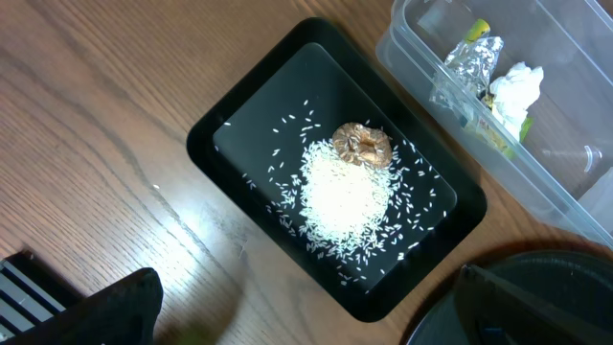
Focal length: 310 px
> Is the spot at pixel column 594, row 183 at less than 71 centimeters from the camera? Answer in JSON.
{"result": true}
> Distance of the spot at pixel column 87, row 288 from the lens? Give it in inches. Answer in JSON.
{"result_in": 13.2}
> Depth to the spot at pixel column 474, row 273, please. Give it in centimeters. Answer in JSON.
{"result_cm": 8.6}
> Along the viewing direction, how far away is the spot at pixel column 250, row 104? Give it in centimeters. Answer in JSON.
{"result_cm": 32.9}
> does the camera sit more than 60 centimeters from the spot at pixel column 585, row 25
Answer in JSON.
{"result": false}
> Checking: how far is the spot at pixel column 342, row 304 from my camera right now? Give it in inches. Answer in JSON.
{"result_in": 12.8}
